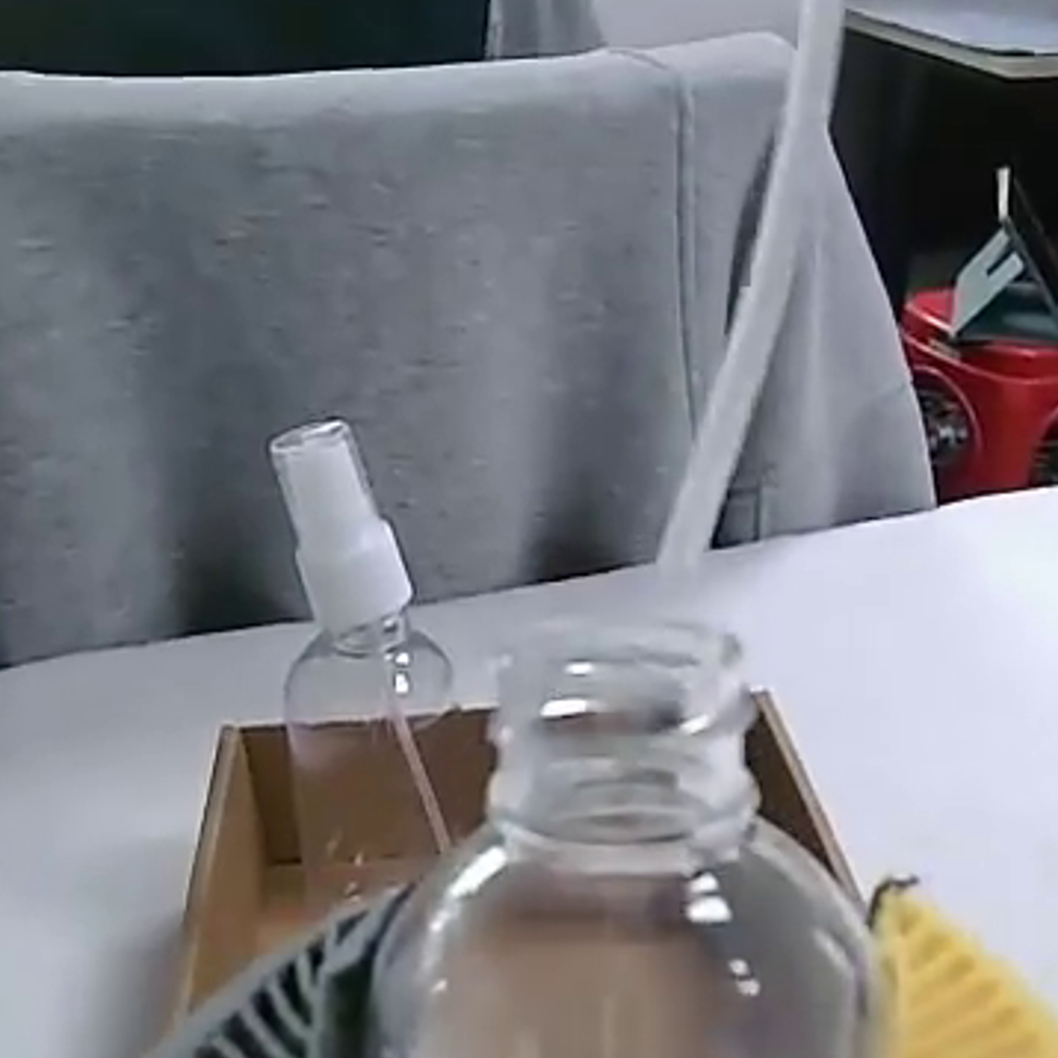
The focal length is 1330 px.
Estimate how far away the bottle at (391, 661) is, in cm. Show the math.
Actual span: about 3.8 cm
Edges: (294, 666), (448, 659)
Span in the image = sqrt((448 - 294)^2 + (666 - 659)^2) = 154 px
Distance from the camera = focal length * actual span / span in the image = 1330 * 3.8 / 154 = 32.8 cm
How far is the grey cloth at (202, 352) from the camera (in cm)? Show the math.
Actual span: about 19.0 cm
Edges: (194, 80), (212, 627)
Span in the image = sqrt((212 - 194)^2 + (627 - 80)^2) = 547 px
Distance from the camera = focal length * actual span / span in the image = 1330 * 19.0 / 547 = 46.2 cm
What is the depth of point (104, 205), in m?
0.409
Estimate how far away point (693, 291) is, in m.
0.487
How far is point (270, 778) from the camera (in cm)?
39.0
